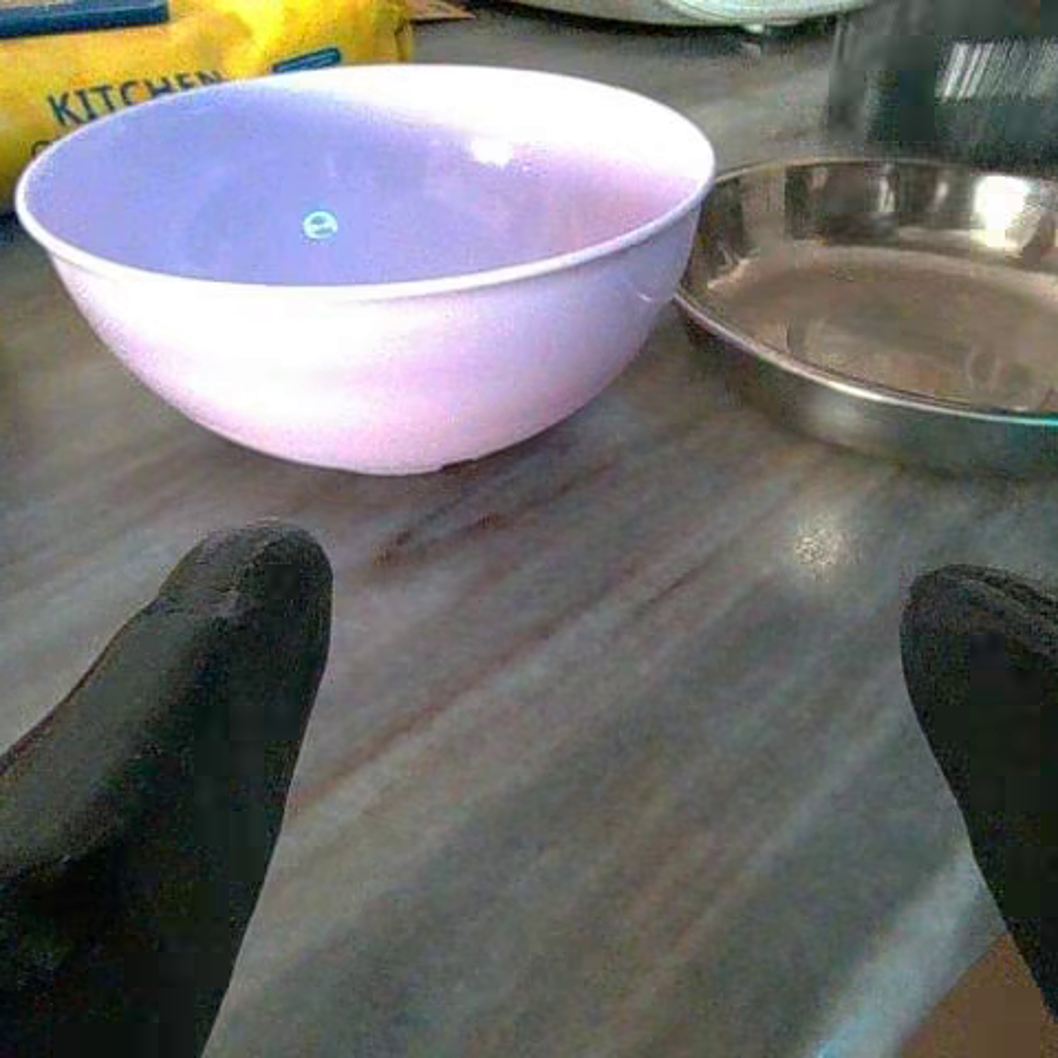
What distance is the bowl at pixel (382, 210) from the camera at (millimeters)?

Close to 240 mm.

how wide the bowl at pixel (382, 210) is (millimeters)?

I'd say 114 mm.

